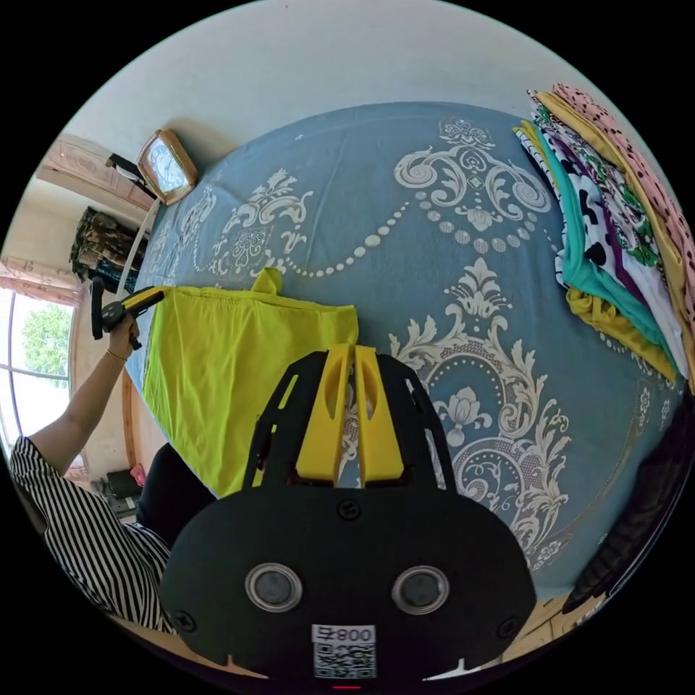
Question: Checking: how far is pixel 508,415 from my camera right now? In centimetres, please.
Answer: about 14.9 cm

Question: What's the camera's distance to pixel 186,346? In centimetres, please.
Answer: about 31.7 cm

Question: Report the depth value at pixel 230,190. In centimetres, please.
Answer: about 35.7 cm

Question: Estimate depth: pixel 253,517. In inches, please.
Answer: about 1.6 in

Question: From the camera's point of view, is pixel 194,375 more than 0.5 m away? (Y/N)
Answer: N

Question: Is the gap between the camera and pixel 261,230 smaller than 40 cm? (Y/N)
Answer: Y

